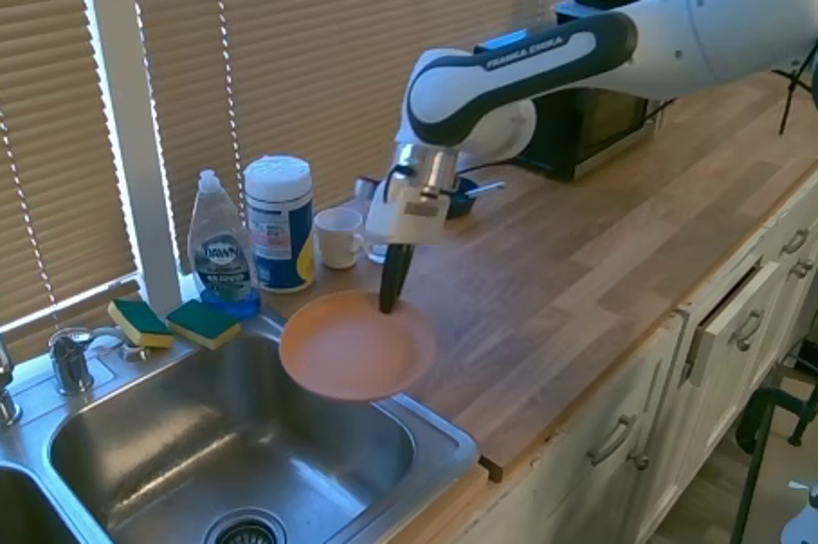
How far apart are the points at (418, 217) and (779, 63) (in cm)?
43.3
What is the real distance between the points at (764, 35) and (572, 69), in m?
0.169
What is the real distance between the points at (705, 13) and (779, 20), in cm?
6.1
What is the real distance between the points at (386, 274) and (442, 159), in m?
0.171
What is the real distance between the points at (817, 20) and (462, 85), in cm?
32.6
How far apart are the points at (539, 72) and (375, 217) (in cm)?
25.9
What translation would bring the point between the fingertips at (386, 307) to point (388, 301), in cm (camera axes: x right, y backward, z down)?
0.2, 1.0, -0.8
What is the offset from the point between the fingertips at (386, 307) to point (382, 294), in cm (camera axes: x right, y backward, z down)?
-0.5, 0.8, -1.8
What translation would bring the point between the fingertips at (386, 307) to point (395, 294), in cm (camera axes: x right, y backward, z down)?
1.1, 1.6, -1.8
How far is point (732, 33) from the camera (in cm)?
67.3
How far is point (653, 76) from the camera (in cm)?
72.2
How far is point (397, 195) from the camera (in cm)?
88.3
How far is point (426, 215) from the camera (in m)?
0.982
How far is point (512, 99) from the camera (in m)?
0.768
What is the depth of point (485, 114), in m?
0.792
